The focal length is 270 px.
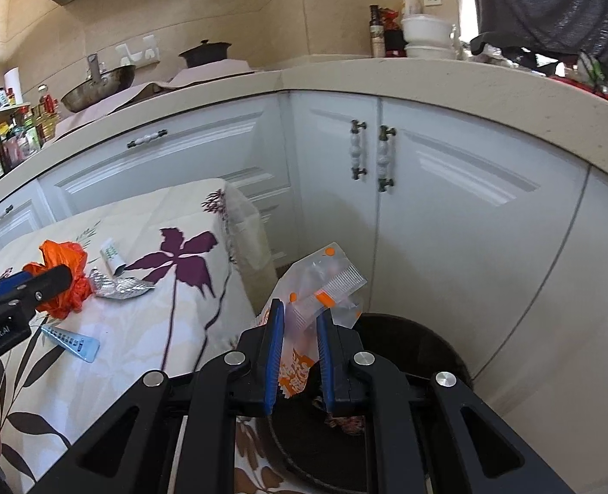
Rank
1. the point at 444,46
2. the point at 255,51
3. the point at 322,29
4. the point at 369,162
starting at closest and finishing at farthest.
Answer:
the point at 369,162 → the point at 444,46 → the point at 322,29 → the point at 255,51

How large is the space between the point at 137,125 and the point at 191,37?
0.70 meters

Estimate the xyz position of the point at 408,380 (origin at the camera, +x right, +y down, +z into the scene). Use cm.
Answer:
(3.2, 4.2, 7.1)

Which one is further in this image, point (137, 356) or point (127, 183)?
point (127, 183)

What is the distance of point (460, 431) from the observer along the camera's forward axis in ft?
0.15

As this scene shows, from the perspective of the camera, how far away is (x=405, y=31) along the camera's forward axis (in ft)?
1.94

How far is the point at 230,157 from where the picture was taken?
0.72 m

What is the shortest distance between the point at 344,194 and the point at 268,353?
570 mm

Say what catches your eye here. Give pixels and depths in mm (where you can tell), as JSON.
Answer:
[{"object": "dark round trash bin", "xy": [408, 352], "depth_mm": 372}, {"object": "foil blister pack", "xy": [121, 285], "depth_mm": 212}, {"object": "blue strip packet", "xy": [72, 344]}]

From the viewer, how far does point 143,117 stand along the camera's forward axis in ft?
1.76

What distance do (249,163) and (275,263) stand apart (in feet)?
1.35

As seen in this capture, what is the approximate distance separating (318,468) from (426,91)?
50.1 centimetres

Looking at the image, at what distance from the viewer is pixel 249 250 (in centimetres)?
53.4

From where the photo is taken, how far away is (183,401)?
63 mm

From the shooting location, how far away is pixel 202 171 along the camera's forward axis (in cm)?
70.7

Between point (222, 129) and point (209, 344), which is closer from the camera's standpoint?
point (209, 344)

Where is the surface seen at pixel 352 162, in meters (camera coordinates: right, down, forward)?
(0.092, -0.158, 0.478)

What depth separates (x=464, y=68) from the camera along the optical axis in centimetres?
19.6
